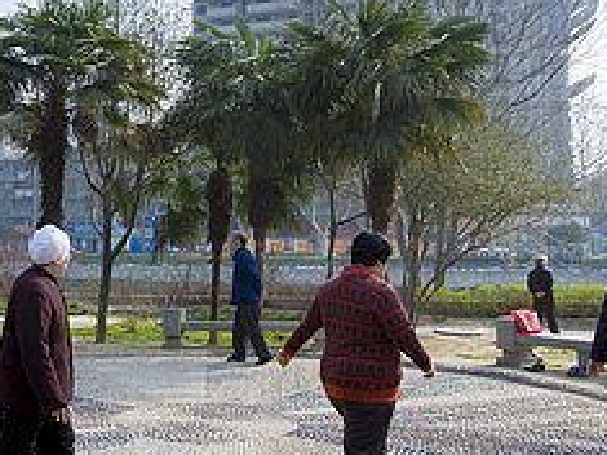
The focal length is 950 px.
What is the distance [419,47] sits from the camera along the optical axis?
1645 centimetres

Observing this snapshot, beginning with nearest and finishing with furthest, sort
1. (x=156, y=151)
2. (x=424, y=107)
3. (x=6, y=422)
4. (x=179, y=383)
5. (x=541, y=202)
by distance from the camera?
(x=6, y=422) → (x=179, y=383) → (x=424, y=107) → (x=156, y=151) → (x=541, y=202)

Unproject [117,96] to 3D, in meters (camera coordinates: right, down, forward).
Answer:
(-3.38, -2.37, 16.82)

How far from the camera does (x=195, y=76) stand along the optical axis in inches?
702

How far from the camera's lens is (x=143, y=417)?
9102 millimetres

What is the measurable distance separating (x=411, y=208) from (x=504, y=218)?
2.44 metres

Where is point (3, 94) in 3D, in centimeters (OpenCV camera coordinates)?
(-535, -237, 1637)

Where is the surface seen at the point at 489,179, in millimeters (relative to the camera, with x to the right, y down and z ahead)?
(4297, -1152, 22583)

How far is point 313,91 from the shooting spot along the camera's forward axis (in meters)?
16.6

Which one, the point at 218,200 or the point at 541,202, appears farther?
the point at 541,202

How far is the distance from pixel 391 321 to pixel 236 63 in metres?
12.8

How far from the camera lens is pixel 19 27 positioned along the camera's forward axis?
54.6 feet

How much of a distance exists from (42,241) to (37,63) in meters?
11.9

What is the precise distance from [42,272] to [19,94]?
39.9 feet

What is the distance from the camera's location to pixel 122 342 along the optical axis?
17.9 meters

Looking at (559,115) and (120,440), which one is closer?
(120,440)

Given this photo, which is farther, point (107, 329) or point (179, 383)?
point (107, 329)

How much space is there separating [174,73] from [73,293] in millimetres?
16187

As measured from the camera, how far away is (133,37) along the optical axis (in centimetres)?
1880

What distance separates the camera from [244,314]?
13.3 meters

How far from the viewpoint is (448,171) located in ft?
71.6

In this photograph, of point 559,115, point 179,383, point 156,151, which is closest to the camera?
point 179,383

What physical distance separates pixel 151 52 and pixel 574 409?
37.3 ft
